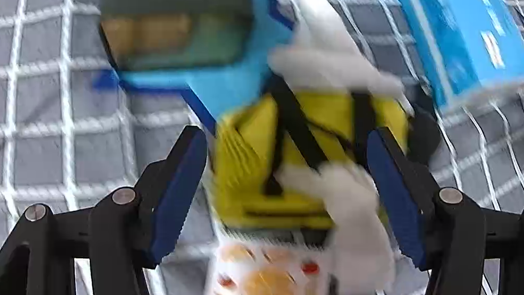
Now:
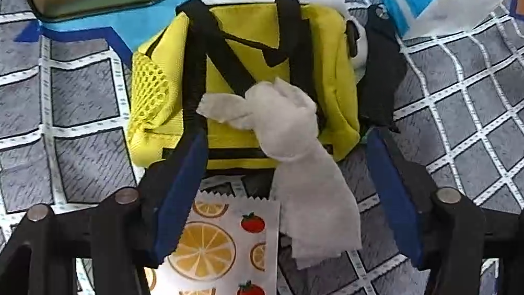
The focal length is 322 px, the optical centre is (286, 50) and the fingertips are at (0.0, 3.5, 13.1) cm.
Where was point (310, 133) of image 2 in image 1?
[370, 206]
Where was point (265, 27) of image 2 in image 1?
[341, 116]
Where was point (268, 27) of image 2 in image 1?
[344, 116]
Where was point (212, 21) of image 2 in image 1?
[295, 105]
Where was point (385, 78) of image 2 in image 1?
[422, 148]
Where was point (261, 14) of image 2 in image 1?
[338, 103]
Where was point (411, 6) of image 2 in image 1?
[452, 86]
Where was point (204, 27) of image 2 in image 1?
[289, 111]
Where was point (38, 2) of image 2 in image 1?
[115, 54]
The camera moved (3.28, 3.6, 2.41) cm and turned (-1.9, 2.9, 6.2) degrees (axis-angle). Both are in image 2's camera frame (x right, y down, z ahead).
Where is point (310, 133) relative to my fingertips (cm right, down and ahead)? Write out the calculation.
Match in image 1: (370, 206)
Lens distortion: too large to triangulate
Depth ≈ 11.8 cm
Right of the camera = (x − centre x) × depth ÷ focal length = (310 − 286) × 11.8 ÷ 322 = 0.9 cm
Down from the camera = (y − centre y) × depth ÷ focal length = (133 − 50) × 11.8 ÷ 322 = 3.0 cm
Offset = (right, down, depth) − fingertips = (0.9, 3.0, 11.8) − (0.0, 3.5, 13.1) = (0.9, -0.5, -1.3) cm
Would the fingertips close on that exact spot? yes
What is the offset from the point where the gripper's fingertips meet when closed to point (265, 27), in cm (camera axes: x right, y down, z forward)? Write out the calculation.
Match in image 1: (341, 116)
Lens distortion: small
Corrected for the turn = (341, 116) rotated by (1.9, -2.9, -6.2) degrees = (330, 99)
Shift in y = 99 − 27 = 72 px
Pixels from centre = 99 − 50 = 49 px
Depth = (focal length × move down − pixels from centre × move ahead) ÷ shift = (322 × 3.6 − 49 × 2.41) ÷ 72 = (1159.2 − 118.09) ÷ 72 = 1041.11 ÷ 72 = 14.5 cm
Right of the camera = (x − centre x) × depth ÷ focal length = (265 − 286) × 14.5 ÷ 322 = -0.9 cm
Down from the camera = (y − centre y) × depth ÷ focal length = (27 − 50) × 14.5 ÷ 322 = -1.0 cm
Offset = (right, down, depth) − fingertips = (-0.9, -1.0, 14.5) − (0.0, 3.5, 13.1) = (-0.9, -4.5, 1.4) cm
Would the fingertips close on that exact spot? no
